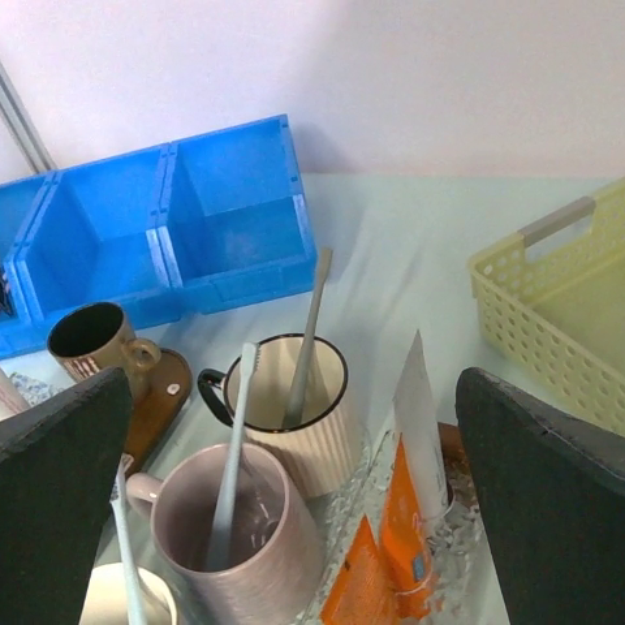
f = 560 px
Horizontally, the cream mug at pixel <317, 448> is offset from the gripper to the right.
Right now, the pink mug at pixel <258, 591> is 8.9in from the gripper tips.
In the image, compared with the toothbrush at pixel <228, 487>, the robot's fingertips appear higher.
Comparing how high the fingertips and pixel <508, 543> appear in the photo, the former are higher.
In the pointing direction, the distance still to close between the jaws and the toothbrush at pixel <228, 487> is 2.4in.
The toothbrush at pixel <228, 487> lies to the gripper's left.
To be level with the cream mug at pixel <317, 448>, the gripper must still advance 3.4in.
